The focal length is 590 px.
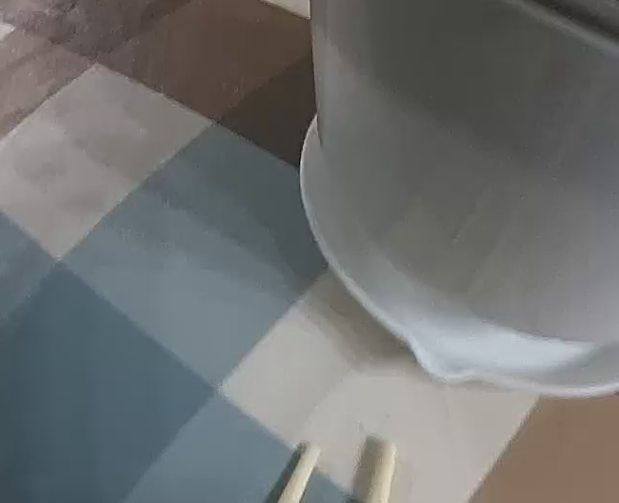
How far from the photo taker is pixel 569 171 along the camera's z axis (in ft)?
0.23

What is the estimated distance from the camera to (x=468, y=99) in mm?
73

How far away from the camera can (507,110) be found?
0.230 feet

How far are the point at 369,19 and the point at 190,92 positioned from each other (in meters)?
0.13

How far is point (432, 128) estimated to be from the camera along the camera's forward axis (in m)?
0.08

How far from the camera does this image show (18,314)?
150mm

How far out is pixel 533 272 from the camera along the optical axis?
0.09 m

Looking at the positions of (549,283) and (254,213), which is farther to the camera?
(254,213)

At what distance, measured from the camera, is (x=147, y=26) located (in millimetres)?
218

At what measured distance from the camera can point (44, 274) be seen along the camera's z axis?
0.16 m

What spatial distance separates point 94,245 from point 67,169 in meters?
0.04

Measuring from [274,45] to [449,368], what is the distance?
0.450ft

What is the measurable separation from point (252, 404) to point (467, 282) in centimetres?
6.0

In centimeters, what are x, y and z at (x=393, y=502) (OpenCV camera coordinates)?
(1.9, 5.6, 12.2)

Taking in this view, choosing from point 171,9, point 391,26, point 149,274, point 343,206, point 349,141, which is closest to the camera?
point 391,26

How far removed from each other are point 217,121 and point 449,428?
0.12m

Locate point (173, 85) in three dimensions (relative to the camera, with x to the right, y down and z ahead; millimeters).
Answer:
(-46, -60, 196)

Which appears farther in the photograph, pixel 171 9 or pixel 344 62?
pixel 171 9

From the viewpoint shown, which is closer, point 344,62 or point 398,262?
point 344,62

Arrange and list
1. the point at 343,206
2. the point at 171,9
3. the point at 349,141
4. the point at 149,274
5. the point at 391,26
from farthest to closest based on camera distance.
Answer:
the point at 171,9 → the point at 149,274 → the point at 343,206 → the point at 349,141 → the point at 391,26

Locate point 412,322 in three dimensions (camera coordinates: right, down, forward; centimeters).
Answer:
(2.2, 1.5, 12.5)

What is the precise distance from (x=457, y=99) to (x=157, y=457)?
10.2cm

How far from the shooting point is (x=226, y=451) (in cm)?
12.9
